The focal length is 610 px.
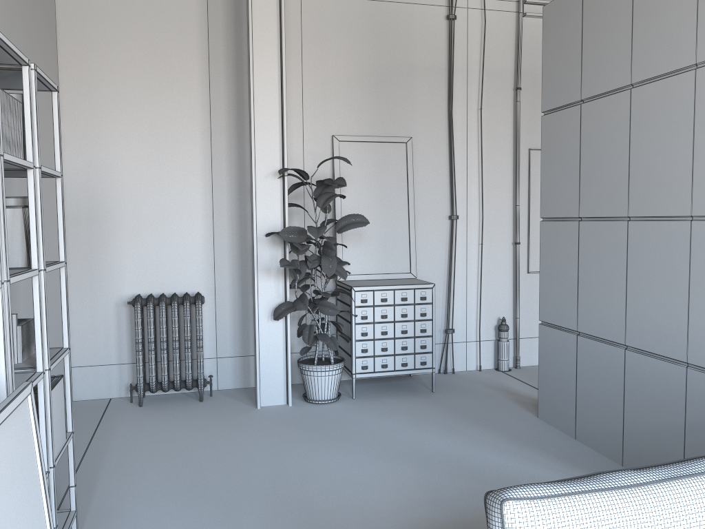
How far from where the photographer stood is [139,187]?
18.3 feet

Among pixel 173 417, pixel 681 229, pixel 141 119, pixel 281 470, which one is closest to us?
pixel 681 229

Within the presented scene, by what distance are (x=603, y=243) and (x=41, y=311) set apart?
3.37 meters

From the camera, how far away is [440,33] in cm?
618

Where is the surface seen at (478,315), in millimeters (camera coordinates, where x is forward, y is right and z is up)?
(6504, 1346, -546)

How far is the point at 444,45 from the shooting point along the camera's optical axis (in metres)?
6.21

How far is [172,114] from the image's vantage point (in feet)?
18.4

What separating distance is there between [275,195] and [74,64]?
2.13 meters

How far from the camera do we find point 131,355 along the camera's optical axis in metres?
5.65

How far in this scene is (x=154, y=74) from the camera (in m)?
5.54

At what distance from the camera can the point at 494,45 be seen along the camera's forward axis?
6.34 m

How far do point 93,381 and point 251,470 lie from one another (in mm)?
2376

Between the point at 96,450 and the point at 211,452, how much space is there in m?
0.83

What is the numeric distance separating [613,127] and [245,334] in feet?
12.1

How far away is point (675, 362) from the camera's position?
3522 millimetres

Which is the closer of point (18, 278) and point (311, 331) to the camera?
point (18, 278)

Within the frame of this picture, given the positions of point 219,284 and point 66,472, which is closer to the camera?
point 66,472

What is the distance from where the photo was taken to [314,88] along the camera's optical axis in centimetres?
591

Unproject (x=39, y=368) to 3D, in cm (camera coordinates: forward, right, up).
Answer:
(251, -129, -43)

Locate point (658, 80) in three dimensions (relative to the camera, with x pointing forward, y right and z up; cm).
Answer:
(357, 179, 108)

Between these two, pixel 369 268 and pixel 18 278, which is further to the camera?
pixel 369 268

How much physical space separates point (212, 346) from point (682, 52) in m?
4.46

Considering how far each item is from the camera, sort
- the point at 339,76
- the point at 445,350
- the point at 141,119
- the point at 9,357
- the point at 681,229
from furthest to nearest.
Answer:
the point at 445,350
the point at 339,76
the point at 141,119
the point at 681,229
the point at 9,357
